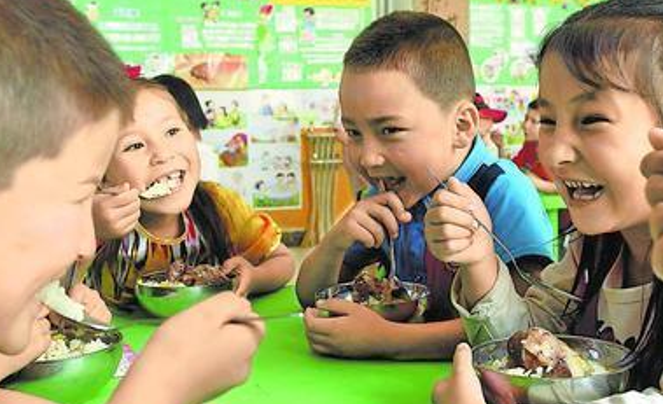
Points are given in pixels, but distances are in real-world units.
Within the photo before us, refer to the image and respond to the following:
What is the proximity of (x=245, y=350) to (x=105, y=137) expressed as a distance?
0.21 m

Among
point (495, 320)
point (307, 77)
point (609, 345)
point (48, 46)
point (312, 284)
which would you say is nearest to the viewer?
point (48, 46)

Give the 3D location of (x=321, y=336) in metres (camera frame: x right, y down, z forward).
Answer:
(-0.01, 0.19, 1.32)

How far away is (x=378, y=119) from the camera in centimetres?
181

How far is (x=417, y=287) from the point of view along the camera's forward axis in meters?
1.56

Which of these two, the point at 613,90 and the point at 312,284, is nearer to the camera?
the point at 613,90

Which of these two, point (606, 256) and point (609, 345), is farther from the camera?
point (606, 256)

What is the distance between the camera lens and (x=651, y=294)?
1.15 metres

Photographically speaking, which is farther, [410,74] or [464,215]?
[410,74]

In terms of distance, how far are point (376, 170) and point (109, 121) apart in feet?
3.51

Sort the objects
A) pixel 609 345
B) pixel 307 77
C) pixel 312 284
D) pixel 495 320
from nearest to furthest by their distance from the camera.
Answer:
pixel 609 345 < pixel 495 320 < pixel 312 284 < pixel 307 77

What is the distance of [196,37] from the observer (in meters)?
4.92

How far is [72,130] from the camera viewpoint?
75 cm

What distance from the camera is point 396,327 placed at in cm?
132

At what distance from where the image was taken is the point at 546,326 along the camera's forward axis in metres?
1.35

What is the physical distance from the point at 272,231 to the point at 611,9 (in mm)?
1032

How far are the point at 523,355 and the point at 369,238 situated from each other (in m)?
0.59

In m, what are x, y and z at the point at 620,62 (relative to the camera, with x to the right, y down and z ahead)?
(0.37, -0.18, 1.19)

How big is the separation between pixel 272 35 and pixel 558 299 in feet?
12.9

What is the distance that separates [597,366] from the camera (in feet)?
3.48

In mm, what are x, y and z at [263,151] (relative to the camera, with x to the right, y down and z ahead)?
(-373, -277, 5149)

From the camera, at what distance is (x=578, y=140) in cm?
122

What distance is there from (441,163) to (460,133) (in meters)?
0.10
